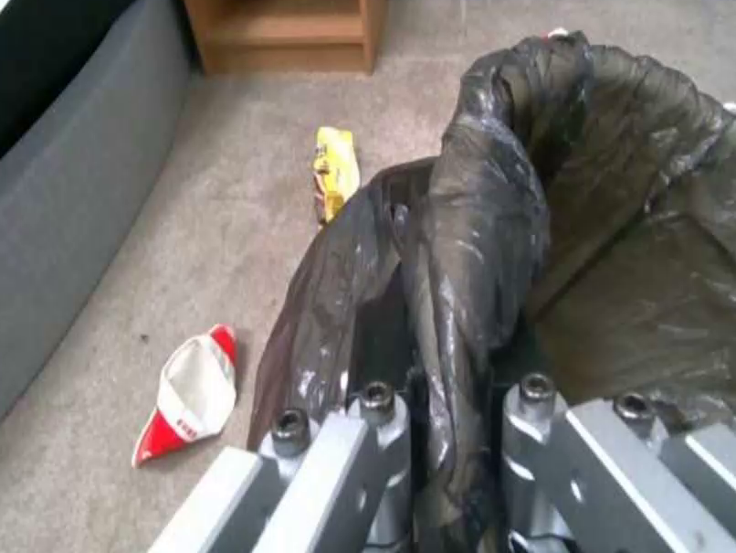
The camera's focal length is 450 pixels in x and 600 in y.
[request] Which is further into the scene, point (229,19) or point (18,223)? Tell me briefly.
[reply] It would be point (229,19).
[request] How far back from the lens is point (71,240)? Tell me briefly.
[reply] The depth is 64.9 centimeters.
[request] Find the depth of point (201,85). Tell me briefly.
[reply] Approximately 97.1 centimeters.
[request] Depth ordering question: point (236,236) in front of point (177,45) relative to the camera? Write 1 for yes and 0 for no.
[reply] 1
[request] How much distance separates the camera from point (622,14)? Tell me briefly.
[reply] It's 100.2 centimeters away.
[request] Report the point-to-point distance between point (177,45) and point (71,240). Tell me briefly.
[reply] About 39.7 centimeters apart.
